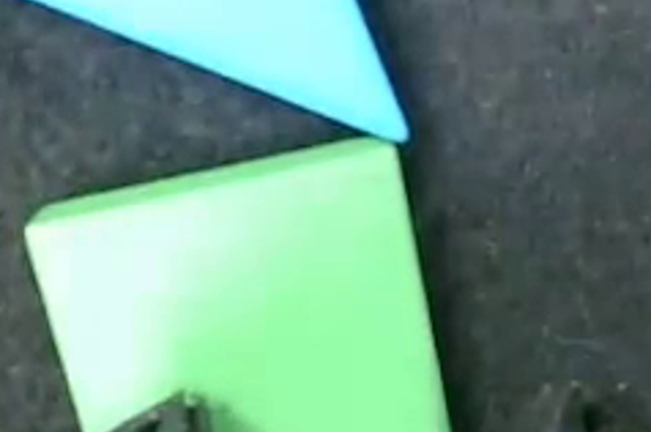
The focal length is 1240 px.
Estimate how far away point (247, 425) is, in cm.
12.0
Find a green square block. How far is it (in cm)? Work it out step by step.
Pixel: (258, 285)
Opposite edges: (68, 380), (425, 309)
Apparent span = √((425 − 68)² + (380 − 309)²) = 364 px
Real span ≈ 3.5 cm
Distance from the camera = focal length × real span / apparent span = 1240 × 3.5 / 364 = 11.9 cm
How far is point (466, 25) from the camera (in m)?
0.120
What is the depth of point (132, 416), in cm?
12.0
